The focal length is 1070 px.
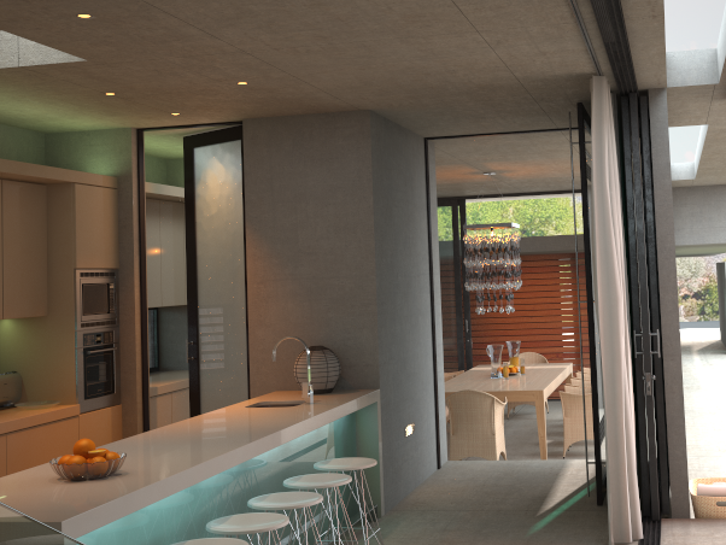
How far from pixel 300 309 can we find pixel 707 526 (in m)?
3.23

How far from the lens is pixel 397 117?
828cm

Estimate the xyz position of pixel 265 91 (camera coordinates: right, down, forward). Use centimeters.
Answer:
(-63, -119, 697)

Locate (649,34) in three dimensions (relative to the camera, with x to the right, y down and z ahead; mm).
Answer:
(1537, -1278, 5557)

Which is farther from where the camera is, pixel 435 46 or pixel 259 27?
pixel 435 46

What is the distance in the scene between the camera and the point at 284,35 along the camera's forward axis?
17.7 ft

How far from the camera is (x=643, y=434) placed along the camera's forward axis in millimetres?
7269

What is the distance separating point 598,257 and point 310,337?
7.80 feet

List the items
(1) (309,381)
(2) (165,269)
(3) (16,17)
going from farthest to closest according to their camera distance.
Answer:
1. (2) (165,269)
2. (1) (309,381)
3. (3) (16,17)

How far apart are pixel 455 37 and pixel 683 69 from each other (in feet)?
7.93

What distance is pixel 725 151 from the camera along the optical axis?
37.7 feet

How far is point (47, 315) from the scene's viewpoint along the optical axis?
7.90 m

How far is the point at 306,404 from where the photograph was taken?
709cm

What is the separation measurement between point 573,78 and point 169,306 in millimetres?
5210

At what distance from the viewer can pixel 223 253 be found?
859 cm

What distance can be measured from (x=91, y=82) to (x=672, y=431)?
4.43 meters

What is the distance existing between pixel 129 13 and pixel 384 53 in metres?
1.54

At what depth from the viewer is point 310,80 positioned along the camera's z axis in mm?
6631

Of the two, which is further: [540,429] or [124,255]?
[540,429]

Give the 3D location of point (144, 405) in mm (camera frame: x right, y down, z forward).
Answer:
(-1668, 1013, 8458)

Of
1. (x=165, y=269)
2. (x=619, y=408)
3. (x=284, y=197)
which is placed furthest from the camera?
(x=165, y=269)

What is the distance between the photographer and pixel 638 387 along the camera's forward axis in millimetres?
7274

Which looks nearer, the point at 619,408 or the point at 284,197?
the point at 619,408
